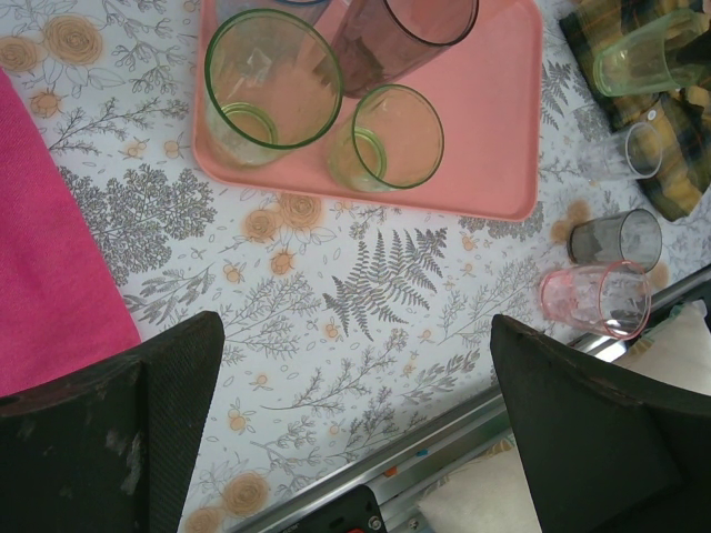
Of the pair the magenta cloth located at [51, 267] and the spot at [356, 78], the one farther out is the spot at [356, 78].
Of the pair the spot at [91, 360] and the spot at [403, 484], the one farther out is the spot at [403, 484].
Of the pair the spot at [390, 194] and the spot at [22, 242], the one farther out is the spot at [390, 194].
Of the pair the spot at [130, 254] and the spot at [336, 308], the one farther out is the spot at [336, 308].
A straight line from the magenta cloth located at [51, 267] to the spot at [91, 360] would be 7.4 centimeters long.
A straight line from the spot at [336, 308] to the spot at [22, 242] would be 25.5 centimeters long.
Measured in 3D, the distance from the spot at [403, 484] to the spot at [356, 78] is 40.3 centimeters.
